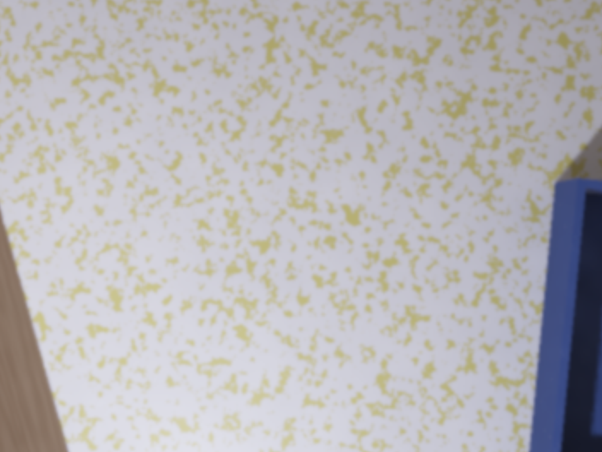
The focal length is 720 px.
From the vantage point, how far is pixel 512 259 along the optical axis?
451 mm

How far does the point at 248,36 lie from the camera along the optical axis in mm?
466

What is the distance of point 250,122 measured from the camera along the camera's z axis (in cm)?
46.6

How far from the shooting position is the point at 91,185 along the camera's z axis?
47.7 cm

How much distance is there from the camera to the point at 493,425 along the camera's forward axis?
454 mm

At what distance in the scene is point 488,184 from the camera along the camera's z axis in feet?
1.48

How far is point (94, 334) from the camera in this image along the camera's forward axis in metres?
0.48
